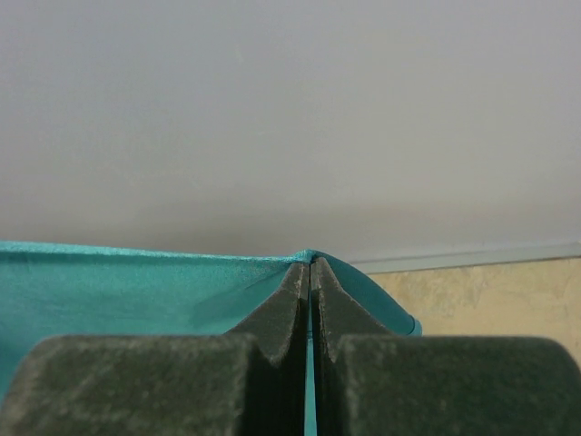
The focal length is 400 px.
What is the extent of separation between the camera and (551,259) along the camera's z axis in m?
0.598

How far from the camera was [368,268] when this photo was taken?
2.143 ft

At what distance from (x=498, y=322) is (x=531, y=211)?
171 millimetres

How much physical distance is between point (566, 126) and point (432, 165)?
0.505ft

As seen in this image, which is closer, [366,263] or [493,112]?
[493,112]

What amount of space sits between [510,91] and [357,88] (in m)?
0.162

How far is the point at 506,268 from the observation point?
604 millimetres

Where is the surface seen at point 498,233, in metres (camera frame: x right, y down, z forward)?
(0.327, 0.025, 0.598)

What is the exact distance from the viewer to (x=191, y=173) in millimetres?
518

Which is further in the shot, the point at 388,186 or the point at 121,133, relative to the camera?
the point at 388,186

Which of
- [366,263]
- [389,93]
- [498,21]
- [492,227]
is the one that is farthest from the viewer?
[366,263]

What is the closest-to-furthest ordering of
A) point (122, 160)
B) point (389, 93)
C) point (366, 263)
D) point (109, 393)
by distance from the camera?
point (109, 393) → point (389, 93) → point (122, 160) → point (366, 263)

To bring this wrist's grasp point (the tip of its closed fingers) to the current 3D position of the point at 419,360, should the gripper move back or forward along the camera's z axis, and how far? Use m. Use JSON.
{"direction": "back", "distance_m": 0.117}

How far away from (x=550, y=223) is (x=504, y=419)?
2.181ft

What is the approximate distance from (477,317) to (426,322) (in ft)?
0.251

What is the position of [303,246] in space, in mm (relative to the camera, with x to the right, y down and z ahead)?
(22, 47, 643)

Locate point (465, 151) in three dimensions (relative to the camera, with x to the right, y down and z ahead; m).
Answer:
(0.212, -0.081, 0.467)

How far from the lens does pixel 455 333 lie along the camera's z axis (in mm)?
561

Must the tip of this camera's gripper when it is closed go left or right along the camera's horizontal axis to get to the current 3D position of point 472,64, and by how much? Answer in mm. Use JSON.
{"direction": "right", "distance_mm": 173}

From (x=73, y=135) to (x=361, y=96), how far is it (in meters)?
0.335

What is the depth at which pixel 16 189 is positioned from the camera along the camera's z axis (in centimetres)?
55.2

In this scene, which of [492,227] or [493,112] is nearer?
[493,112]

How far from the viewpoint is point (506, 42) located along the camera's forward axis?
36.0cm

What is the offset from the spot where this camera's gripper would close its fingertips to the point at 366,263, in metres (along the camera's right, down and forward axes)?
(0.121, 0.060, 0.508)

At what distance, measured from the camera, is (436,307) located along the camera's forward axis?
23.23 inches

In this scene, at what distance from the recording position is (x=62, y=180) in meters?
0.536

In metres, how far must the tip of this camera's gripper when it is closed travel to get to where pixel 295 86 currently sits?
0.303
